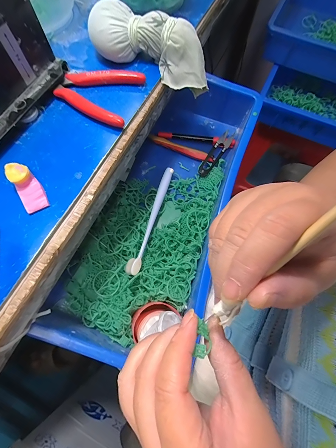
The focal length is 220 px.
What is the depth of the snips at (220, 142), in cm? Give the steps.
Opposite edges: (233, 134), (200, 176)
Physical size across the view ≈ 9.5 cm
Size in pixels = √((233 - 200)² + (176 - 134)²) = 53 px
Depth = focal length × physical size / size in pixels = 220 × 9.5 / 53 = 39.4 cm
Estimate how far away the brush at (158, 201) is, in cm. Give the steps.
Opposite edges: (167, 167), (130, 275)
Physical size across the view ≈ 17.5 cm
Size in pixels = √((167 - 130)² + (275 - 167)²) = 114 px
Depth = focal length × physical size / size in pixels = 220 × 17.5 / 114 = 33.8 cm
